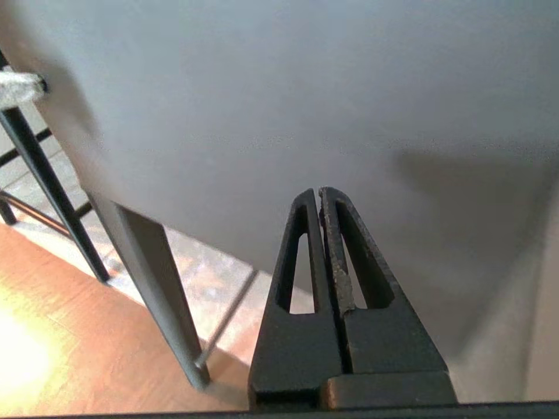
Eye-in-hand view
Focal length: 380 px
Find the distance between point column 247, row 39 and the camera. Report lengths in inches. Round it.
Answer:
7
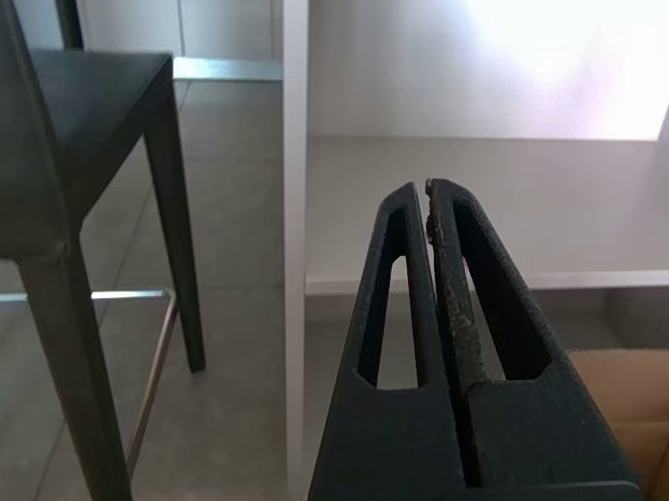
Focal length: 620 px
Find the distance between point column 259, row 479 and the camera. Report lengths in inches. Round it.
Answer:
38
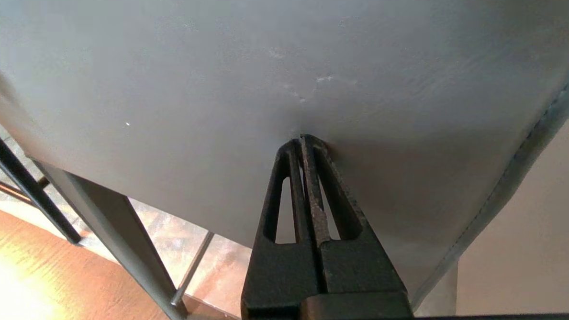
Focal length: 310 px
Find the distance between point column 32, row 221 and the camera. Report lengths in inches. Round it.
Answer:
34
